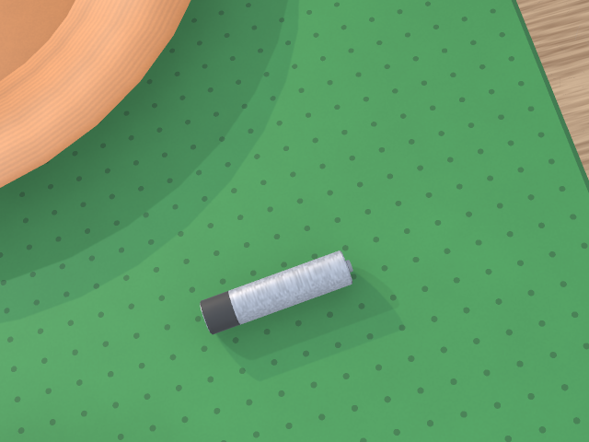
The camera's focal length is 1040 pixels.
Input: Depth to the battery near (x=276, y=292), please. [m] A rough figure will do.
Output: 0.30 m.
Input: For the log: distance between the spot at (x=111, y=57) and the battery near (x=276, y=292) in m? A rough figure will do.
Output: 0.10 m.
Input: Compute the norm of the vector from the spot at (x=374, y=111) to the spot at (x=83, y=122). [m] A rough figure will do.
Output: 0.09 m.
